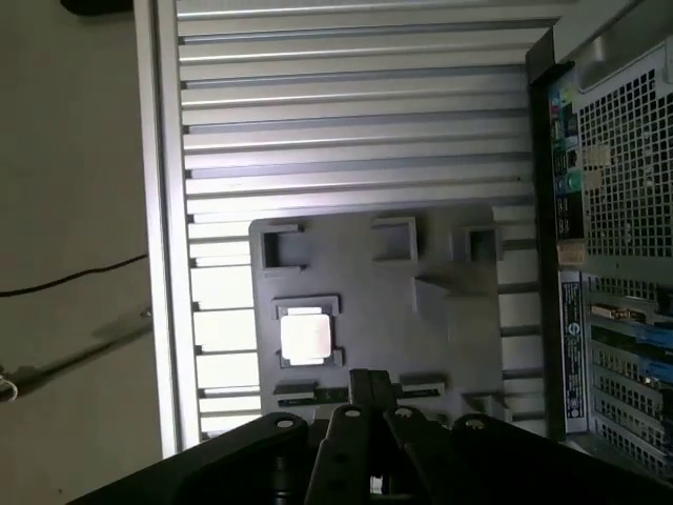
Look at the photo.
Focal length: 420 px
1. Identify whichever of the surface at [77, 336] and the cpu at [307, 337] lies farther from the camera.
surface at [77, 336]
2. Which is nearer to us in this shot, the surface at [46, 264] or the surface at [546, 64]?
surface at [546, 64]
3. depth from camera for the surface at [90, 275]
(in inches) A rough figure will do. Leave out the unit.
47
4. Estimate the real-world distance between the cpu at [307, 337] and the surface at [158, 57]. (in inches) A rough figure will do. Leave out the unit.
11
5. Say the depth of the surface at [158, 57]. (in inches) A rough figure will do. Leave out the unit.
15
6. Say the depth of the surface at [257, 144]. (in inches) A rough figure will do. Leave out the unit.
15
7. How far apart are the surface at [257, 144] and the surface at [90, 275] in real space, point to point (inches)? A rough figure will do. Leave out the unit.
42
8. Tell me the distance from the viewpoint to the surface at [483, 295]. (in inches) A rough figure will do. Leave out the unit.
15
